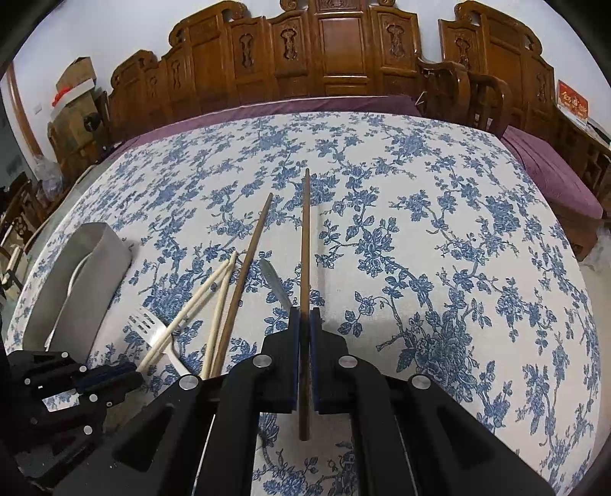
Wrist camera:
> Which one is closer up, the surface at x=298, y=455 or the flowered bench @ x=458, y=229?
surface at x=298, y=455
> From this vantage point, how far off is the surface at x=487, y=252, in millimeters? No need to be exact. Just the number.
174
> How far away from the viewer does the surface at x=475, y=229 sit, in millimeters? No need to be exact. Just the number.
192
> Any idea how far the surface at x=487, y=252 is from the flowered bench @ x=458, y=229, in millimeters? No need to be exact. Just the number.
38
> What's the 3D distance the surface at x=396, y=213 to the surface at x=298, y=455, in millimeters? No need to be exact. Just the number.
220
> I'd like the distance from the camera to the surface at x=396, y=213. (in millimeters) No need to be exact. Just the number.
217
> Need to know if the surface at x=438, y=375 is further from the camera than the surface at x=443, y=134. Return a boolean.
false
